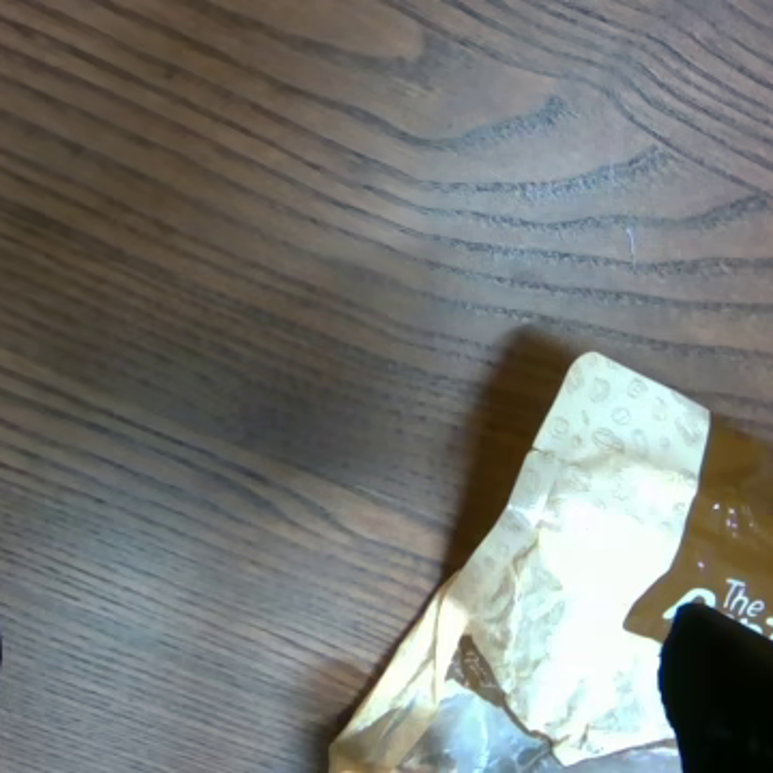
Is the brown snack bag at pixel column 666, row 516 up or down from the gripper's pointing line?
down

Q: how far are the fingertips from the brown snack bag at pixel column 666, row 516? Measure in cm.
11.6

